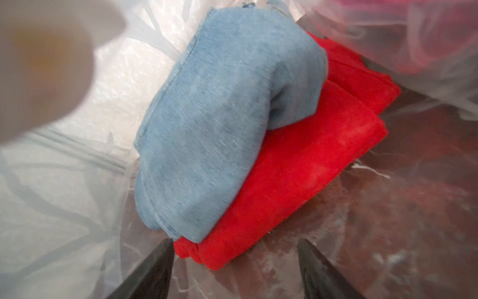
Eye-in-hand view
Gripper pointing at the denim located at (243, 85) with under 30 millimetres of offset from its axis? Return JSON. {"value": false}
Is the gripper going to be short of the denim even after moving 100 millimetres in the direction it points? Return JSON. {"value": false}
